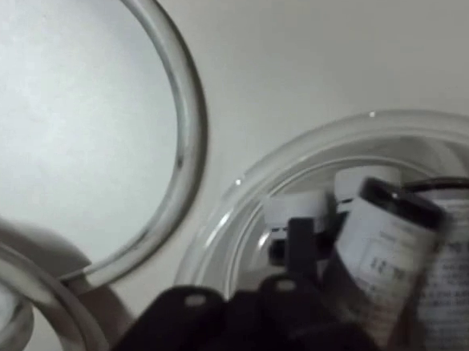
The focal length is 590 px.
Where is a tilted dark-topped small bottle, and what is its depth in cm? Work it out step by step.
Pixel: (382, 256)
Endpoints: (336, 238), (418, 279)
Size in pixels = √((418 - 336)² + (279 - 238)²) = 92 px
True size ≈ 2.5 cm
Distance from the camera = focal length · true size / size in pixels = 590 · 2.5 / 92 = 16.0 cm
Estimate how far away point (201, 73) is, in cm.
20.8
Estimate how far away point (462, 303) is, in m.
0.163
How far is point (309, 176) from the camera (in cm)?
20.7
